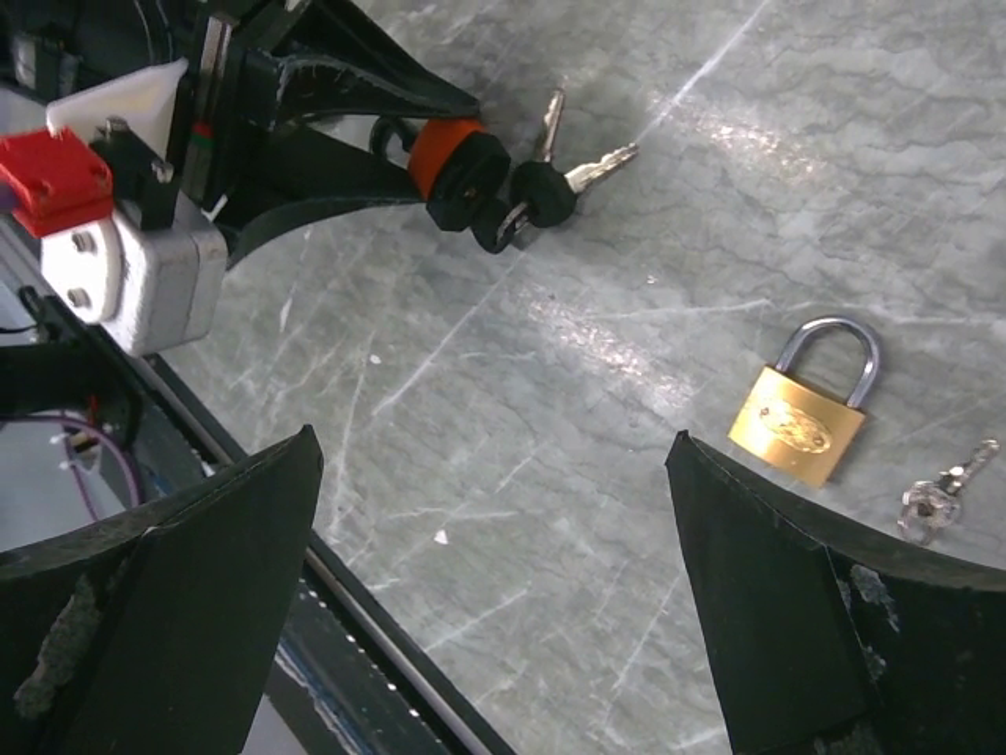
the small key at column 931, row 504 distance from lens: 8.0 inches
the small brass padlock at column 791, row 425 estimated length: 2.2 inches
